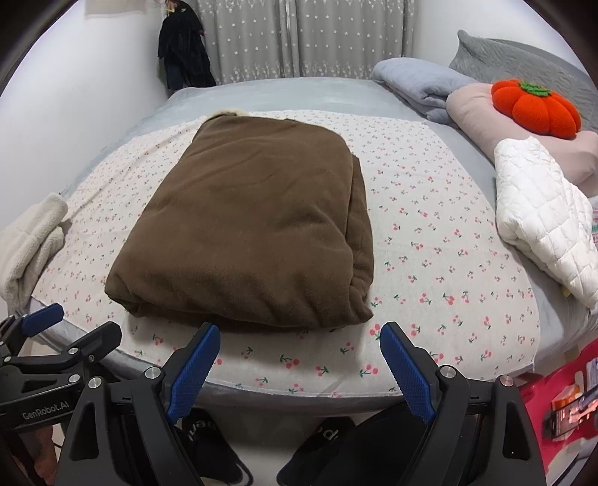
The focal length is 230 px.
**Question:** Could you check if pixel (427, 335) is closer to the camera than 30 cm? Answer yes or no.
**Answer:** Yes

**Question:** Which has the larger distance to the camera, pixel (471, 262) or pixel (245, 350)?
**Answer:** Pixel (471, 262)

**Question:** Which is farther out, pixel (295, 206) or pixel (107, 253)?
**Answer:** Pixel (107, 253)

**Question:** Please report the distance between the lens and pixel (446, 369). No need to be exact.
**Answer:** Approx. 7 cm

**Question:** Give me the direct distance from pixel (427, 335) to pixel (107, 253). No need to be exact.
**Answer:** Approx. 45 cm

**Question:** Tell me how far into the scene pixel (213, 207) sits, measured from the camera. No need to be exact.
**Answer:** Approx. 22 cm

